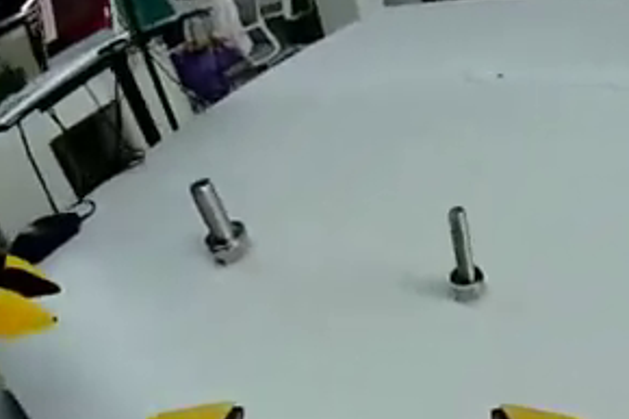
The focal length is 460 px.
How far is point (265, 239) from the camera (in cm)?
37.7
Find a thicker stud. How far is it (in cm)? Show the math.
Position in the image: (215, 220)
Edge pixels: (198, 180), (236, 258)
Apparent size = √((236 - 198)² + (258 - 180)²) = 87 px
Physical size ≈ 6.9 cm
Distance from the camera = focal length · physical size / apparent size = 460 · 6.9 / 87 = 36.5 cm
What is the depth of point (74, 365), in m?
0.299
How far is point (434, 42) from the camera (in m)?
0.748
